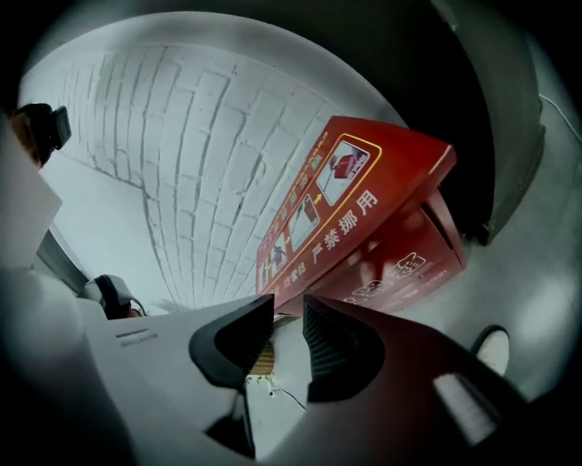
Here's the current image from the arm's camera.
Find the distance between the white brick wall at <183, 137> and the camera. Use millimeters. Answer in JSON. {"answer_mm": 226}
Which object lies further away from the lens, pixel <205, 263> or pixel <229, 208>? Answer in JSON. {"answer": "pixel <205, 263>"}
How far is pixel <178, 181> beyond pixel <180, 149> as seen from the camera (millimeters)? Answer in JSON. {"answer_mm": 51}
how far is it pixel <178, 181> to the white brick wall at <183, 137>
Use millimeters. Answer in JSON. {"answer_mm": 118}
